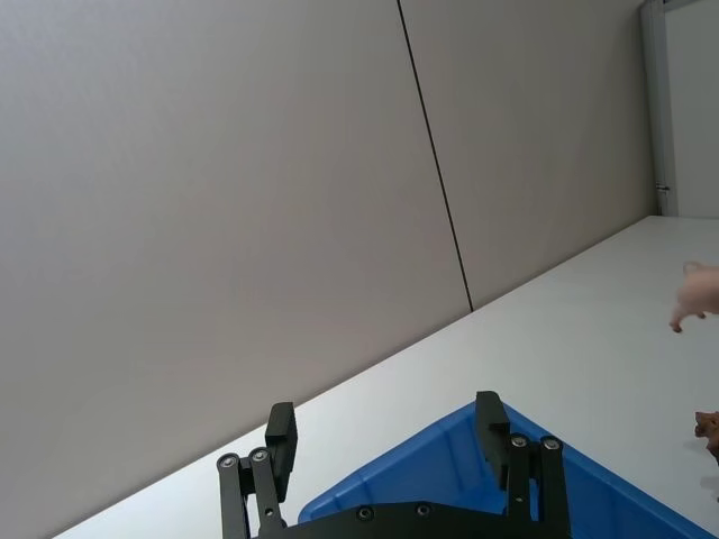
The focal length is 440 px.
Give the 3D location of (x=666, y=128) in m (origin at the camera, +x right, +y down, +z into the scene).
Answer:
(0.505, -0.222, 0.725)

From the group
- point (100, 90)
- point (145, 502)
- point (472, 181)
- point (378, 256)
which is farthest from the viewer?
point (472, 181)

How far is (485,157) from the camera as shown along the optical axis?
24.82 inches

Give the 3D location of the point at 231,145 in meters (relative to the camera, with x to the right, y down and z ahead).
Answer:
(-0.141, -0.129, 0.483)

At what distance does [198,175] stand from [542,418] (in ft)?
1.41

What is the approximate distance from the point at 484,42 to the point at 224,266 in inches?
17.83

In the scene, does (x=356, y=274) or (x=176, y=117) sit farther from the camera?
(x=356, y=274)

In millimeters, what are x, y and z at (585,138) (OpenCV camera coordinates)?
(360, -199, 705)

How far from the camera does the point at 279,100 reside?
1.631 feet

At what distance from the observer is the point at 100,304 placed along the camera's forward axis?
0.45 meters

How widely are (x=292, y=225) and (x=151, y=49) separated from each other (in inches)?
9.01

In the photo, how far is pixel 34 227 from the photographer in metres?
0.42

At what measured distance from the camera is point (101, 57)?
41.9 cm

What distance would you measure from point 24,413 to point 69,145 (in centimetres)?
26.8

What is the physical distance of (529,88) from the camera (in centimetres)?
64.1

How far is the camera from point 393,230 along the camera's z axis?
1.926ft

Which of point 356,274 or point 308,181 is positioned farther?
point 356,274

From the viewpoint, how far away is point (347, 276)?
56.9 centimetres

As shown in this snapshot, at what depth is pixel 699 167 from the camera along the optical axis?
0.71m

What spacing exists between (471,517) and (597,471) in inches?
7.63

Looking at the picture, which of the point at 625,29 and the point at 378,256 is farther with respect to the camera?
the point at 625,29

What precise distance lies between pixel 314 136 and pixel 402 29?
17.8 cm

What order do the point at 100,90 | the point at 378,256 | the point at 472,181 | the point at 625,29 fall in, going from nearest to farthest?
the point at 100,90
the point at 378,256
the point at 472,181
the point at 625,29
